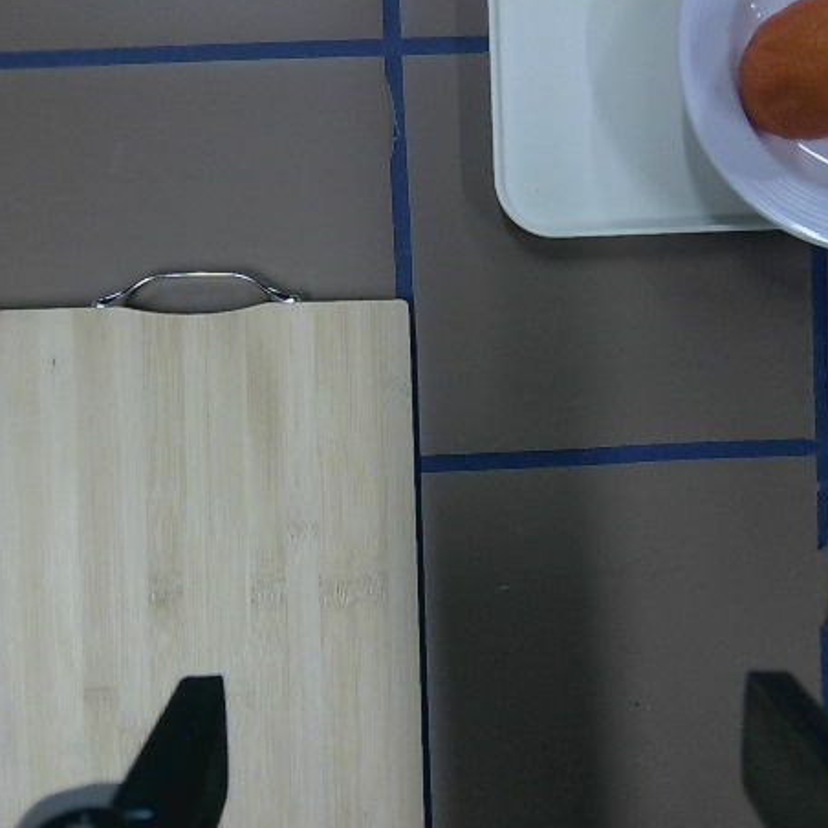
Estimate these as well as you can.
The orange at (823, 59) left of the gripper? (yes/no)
no
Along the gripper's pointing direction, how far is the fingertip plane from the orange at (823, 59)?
I'd say 27.8 cm.
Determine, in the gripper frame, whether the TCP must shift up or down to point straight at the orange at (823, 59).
The gripper should go up.
